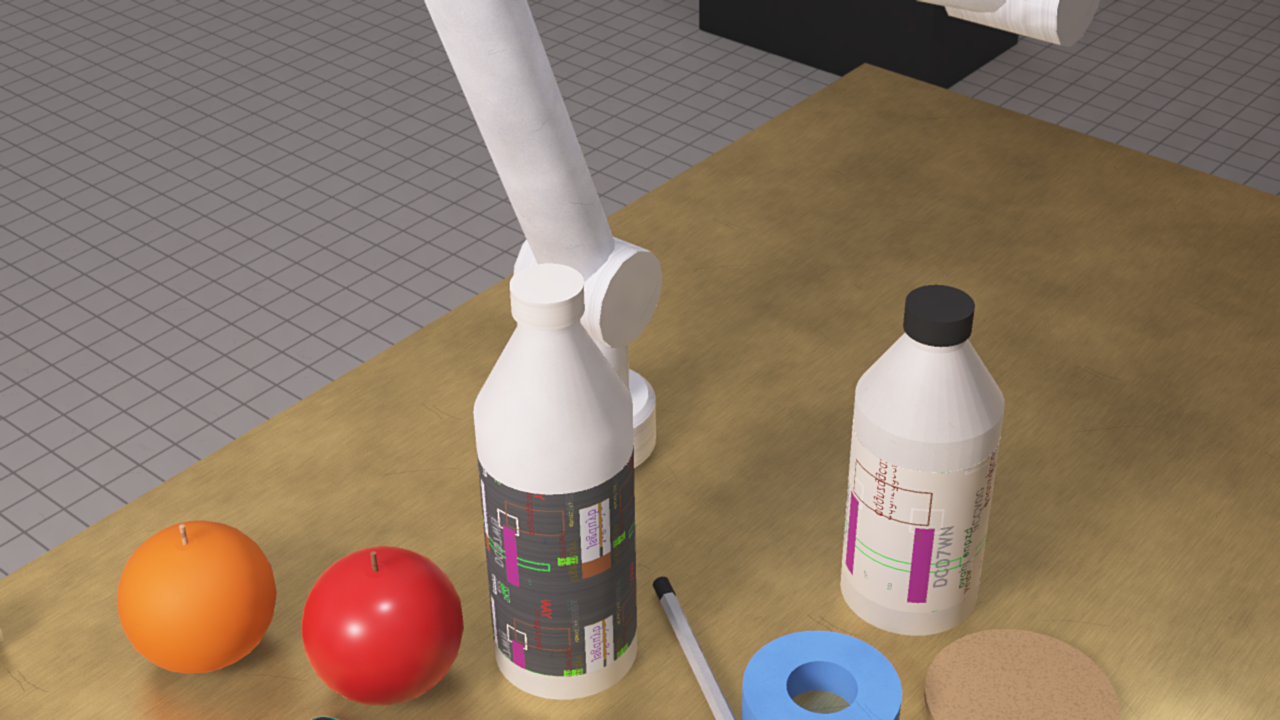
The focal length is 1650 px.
In the real scene, the spot at pixel [146, 114] and the bottle at [922, 472] are separated by 87.0 inches, point to point.
In this image, the depth of the bottle at [922, 472] is roughly 28.8 inches.
The image puts the spot at pixel [608, 519] at a depth of 27.9 inches.
The range from the camera to the spot at pixel [146, 114] is 105.8 inches.
In this image, the depth of the spot at pixel [1024, 61] is roughly 110.6 inches.
The range from the camera to the spot at pixel [196, 650] is 29.2 inches.
